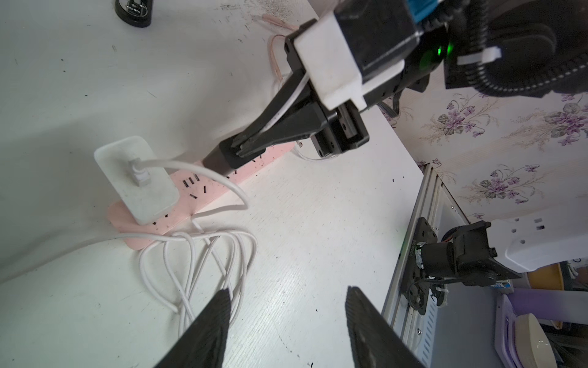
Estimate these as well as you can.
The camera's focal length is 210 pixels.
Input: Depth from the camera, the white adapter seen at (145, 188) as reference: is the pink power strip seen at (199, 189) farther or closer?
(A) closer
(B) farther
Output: B
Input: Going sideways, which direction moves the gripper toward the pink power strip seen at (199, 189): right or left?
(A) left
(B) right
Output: A
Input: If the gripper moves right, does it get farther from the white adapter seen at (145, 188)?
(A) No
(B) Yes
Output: B
